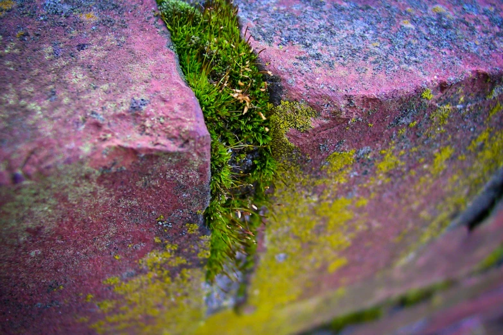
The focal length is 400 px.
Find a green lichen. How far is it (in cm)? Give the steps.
Location: (286, 123)
Endpoints: (276, 158), (299, 103)
Apparent size = sqrt((299 - 276)**2 + (158 - 103)**2) = 60 px
Real size ~ 1.9 cm
Depth = focal length * real size / apparent size = 400 * 1.9 / 60 = 12.7 cm
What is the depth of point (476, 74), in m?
0.132
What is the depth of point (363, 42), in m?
0.133
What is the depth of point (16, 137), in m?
0.101
